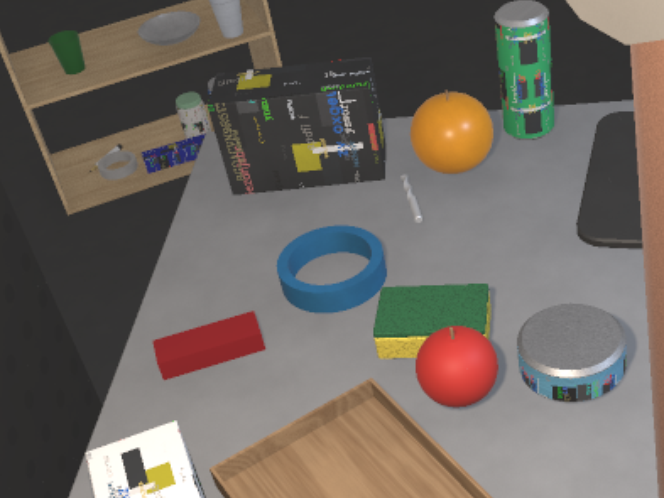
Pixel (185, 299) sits one hundred two centimetres from the camera.
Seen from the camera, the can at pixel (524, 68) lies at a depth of one hundred eight centimetres.
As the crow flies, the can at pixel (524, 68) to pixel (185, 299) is forty centimetres.
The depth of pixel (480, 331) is eighty-seven centimetres.
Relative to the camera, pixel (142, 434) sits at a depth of seventy-nine centimetres.
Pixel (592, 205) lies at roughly one hundred one centimetres from the camera.
